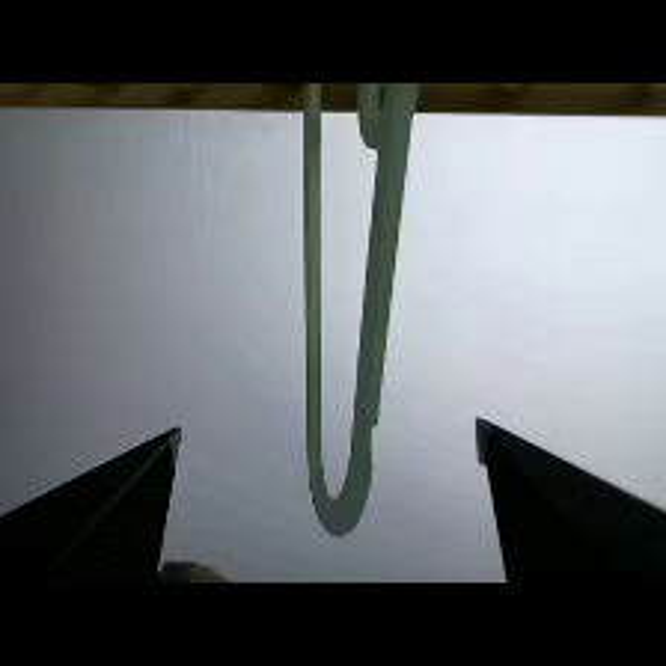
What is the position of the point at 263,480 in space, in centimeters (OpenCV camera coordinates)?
(-2.5, 7.3, 38.5)

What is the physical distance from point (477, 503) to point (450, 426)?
0.039 m

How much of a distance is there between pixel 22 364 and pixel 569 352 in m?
0.317

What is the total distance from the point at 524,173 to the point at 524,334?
6.8cm

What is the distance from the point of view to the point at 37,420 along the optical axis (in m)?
0.443

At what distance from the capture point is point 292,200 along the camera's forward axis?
0.343 metres

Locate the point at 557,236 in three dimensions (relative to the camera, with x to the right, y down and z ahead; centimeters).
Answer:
(10.2, -4.5, 29.6)

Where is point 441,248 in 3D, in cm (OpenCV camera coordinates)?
(5.8, -4.3, 31.6)

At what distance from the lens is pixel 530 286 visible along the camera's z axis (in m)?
0.305

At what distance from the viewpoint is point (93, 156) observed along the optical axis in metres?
0.386

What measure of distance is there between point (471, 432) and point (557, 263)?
8.7 centimetres

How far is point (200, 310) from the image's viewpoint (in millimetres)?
378

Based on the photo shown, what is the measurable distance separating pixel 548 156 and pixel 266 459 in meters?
0.204

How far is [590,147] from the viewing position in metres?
0.283

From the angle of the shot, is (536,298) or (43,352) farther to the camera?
(43,352)

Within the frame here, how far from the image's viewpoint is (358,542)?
1.208 feet

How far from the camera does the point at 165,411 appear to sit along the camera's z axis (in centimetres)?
40.1

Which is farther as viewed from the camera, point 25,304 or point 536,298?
point 25,304

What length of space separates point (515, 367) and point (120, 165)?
0.749 feet

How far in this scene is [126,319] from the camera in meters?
0.397
